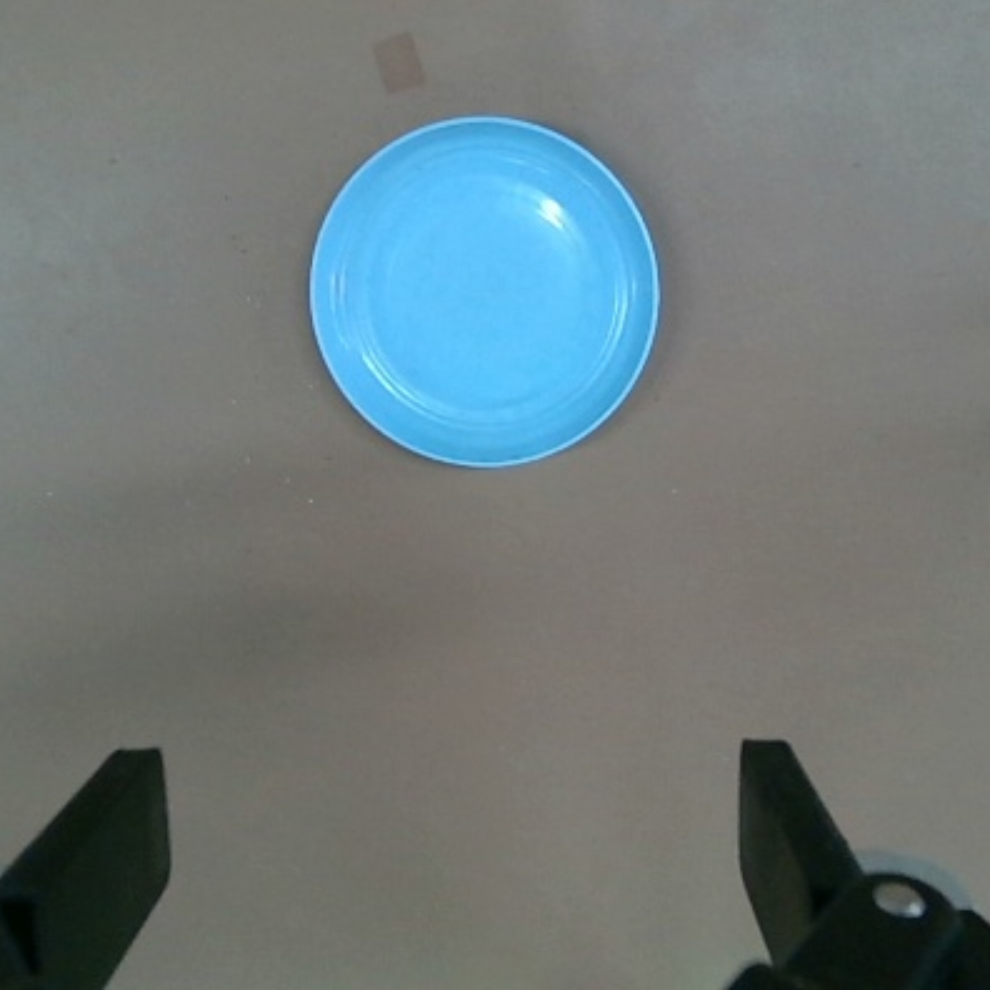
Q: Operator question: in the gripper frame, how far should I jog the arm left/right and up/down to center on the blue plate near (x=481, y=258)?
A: 13 mm left and 109 mm up
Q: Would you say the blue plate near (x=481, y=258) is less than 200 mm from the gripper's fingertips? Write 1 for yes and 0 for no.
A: 0
